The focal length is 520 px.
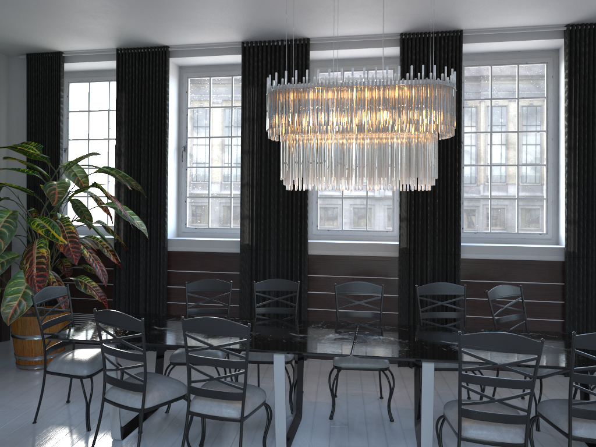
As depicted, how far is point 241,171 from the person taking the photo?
541cm

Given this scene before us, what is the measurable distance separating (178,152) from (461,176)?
3149 millimetres

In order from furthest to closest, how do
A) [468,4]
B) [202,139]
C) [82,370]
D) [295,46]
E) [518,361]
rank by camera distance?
[202,139] → [295,46] → [468,4] → [82,370] → [518,361]

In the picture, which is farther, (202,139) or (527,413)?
(202,139)

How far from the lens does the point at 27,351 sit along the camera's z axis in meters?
4.85

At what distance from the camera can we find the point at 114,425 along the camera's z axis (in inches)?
134

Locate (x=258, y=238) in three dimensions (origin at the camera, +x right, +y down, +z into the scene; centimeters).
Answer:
(-42, 38, 537)

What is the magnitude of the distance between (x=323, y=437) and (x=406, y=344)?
897mm

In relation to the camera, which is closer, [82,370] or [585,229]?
[82,370]

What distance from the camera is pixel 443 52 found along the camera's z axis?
16.5ft

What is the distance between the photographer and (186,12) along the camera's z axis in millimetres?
4629

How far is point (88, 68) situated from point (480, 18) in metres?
4.39

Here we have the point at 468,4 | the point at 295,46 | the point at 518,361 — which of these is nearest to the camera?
the point at 518,361

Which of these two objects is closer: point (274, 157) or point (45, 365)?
point (45, 365)

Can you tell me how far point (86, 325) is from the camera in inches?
147

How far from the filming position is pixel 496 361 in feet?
9.60

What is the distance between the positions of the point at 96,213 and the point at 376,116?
4209mm

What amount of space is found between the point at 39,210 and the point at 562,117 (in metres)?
5.47

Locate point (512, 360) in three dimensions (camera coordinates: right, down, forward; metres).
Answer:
(1.23, 0.90, 2.95)

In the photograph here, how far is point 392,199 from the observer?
18.1 ft

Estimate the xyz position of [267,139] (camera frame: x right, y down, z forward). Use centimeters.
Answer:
(-32, -66, 538)

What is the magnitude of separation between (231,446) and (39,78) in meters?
4.67

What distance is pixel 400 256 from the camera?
5.11 metres
